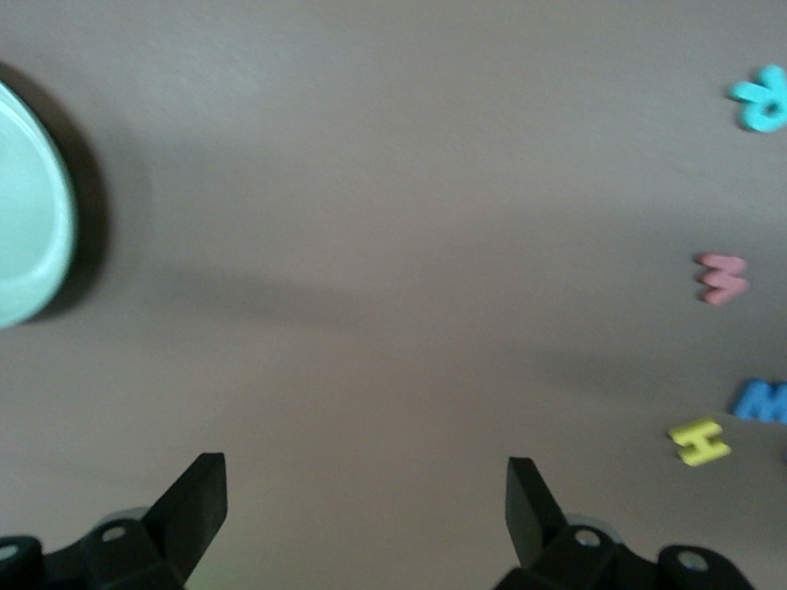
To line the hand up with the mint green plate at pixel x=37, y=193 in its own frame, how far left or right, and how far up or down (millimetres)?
The alignment correction needed for the mint green plate at pixel x=37, y=193 in gripper coordinates is 250 millimetres left and 123 millimetres up.
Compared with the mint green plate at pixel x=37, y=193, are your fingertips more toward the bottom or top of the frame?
The fingertips are closer to the bottom edge than the mint green plate at pixel x=37, y=193.
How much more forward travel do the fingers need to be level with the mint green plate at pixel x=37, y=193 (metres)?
The mint green plate at pixel x=37, y=193 is 0.188 metres ahead.
